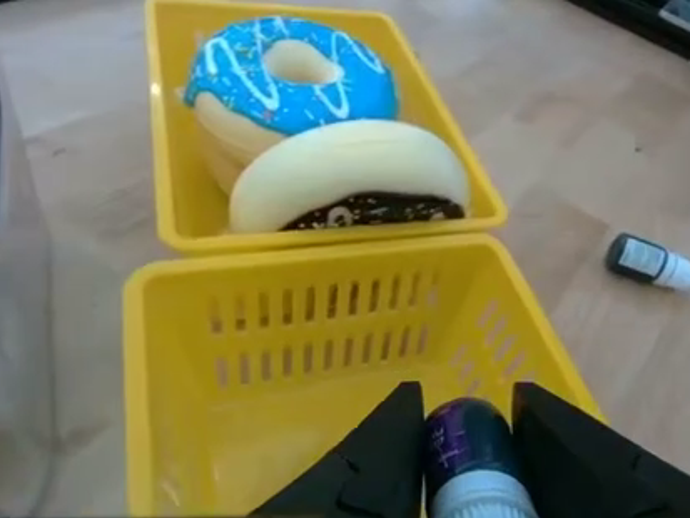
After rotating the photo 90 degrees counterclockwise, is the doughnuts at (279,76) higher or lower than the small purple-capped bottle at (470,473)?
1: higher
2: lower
2
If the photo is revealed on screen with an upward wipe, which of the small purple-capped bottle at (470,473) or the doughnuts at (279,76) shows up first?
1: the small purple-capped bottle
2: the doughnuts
1
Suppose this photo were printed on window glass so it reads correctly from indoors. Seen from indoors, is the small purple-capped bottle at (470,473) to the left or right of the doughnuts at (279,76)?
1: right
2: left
1
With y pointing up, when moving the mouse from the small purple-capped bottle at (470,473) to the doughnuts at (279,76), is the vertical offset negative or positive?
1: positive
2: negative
1
